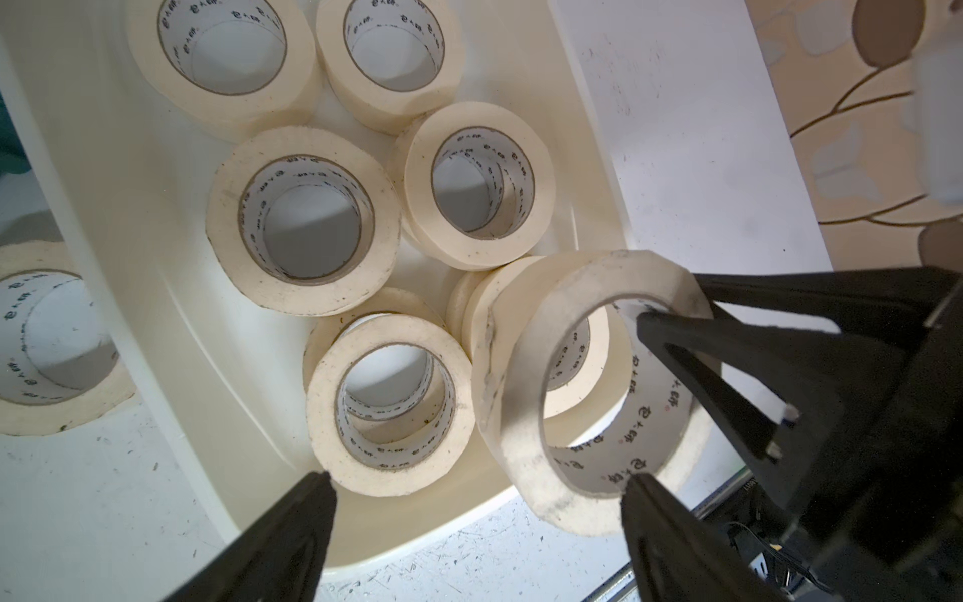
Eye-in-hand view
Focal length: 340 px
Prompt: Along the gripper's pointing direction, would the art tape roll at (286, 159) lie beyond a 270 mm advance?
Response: No

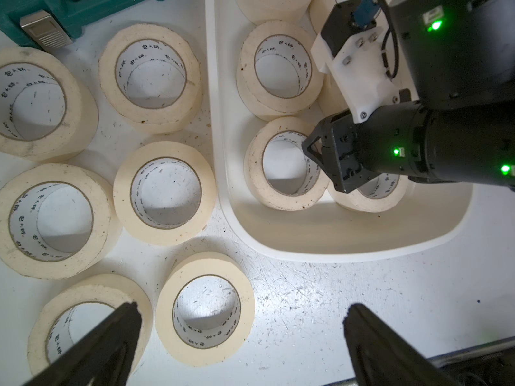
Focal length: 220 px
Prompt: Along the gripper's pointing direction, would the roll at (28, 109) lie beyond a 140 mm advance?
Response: Yes

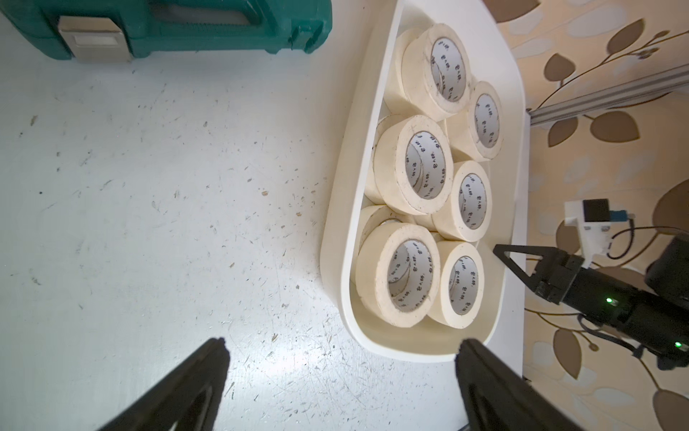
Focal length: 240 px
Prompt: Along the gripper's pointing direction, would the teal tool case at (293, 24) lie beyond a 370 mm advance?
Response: No

